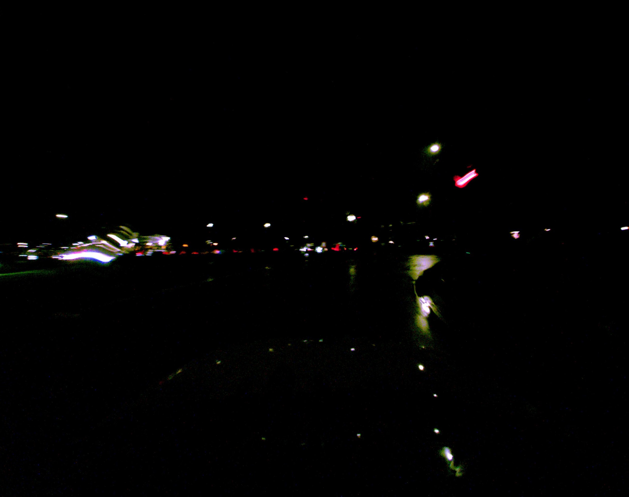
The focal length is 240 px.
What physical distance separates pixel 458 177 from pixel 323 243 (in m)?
40.7

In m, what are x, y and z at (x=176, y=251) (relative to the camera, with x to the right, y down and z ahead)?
(-38.99, 1.27, 64.23)

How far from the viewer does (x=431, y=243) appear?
4546 cm

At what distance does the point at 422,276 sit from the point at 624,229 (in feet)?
20.2

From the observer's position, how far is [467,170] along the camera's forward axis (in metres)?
4.96

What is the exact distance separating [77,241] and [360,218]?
4558cm

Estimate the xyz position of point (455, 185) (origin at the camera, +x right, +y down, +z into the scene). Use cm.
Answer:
(296, -132, 510)

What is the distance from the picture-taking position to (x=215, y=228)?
27.3 m

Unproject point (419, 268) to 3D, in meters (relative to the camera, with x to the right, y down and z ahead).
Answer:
(6.17, 1.31, 14.45)

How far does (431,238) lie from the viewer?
4550 cm

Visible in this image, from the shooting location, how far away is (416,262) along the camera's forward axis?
18.1m

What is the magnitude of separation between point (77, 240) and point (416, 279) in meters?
47.4

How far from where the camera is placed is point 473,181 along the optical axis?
4.82 m

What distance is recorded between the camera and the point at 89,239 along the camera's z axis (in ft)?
118

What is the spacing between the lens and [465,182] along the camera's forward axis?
4983 millimetres

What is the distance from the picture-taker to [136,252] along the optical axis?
57.7m

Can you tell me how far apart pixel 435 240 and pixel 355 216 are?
52.9ft
